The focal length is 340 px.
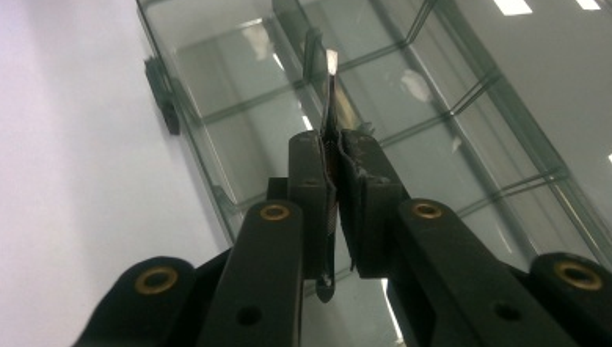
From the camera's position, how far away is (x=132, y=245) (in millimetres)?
157

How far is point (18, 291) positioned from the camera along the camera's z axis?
15.0 cm

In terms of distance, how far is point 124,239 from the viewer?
0.157 m

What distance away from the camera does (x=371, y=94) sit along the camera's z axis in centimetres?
18.3

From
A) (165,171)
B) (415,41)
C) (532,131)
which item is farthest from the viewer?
(415,41)

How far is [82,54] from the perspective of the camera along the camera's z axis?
18.1 cm

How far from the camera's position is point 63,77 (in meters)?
0.177

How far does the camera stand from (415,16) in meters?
0.195

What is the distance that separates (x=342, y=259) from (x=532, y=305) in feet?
0.363

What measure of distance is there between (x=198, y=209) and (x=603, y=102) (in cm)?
22.6

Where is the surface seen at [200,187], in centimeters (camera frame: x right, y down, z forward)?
(-5.1, 0.7, 16.6)

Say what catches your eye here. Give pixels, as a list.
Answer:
- thin clear divider strip [297, 19]

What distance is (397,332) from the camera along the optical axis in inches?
5.99

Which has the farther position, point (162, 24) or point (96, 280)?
point (162, 24)

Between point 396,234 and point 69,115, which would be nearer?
point 396,234

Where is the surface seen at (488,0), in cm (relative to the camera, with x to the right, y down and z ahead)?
(11.0, -10.4, 20.3)

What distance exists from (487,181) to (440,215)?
11.7 centimetres

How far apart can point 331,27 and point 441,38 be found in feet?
0.197
